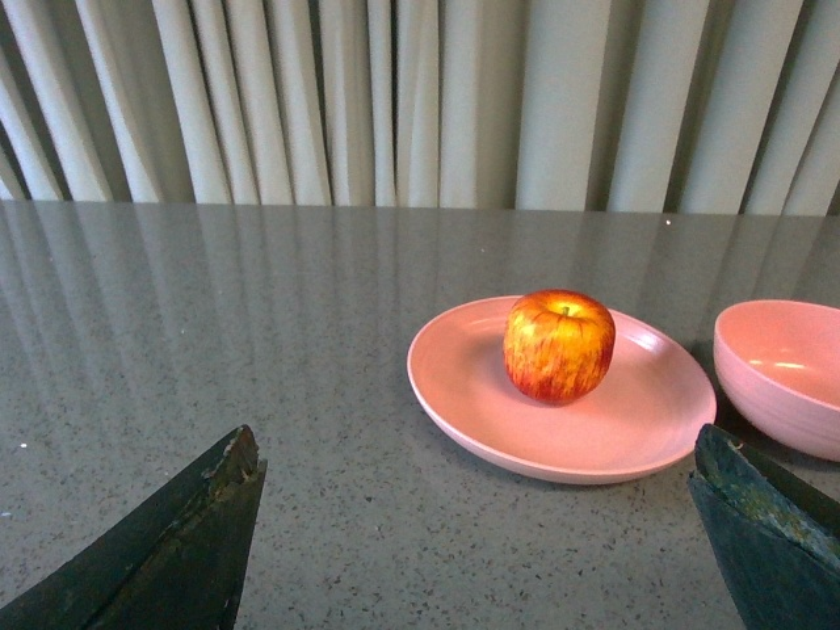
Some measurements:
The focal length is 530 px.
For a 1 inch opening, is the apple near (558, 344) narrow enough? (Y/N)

N

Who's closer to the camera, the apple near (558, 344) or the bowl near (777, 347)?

The apple

